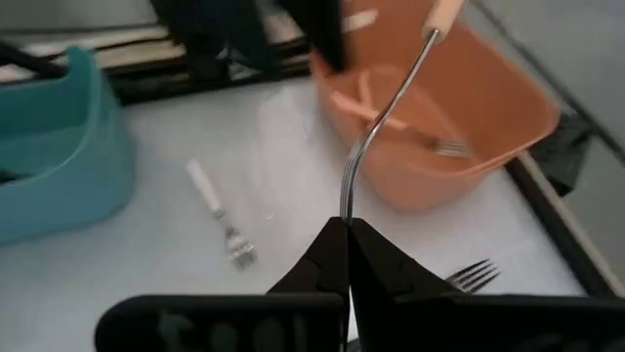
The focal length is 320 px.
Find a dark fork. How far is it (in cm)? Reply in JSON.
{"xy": [473, 274], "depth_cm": 34.0}
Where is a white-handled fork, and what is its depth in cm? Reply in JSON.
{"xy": [220, 211], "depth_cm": 37.8}
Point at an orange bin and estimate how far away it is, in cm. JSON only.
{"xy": [415, 181], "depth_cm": 31.8}
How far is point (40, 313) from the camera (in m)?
0.319
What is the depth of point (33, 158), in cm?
40.5
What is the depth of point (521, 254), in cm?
35.6
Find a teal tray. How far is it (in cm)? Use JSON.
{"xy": [49, 147], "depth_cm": 41.3}
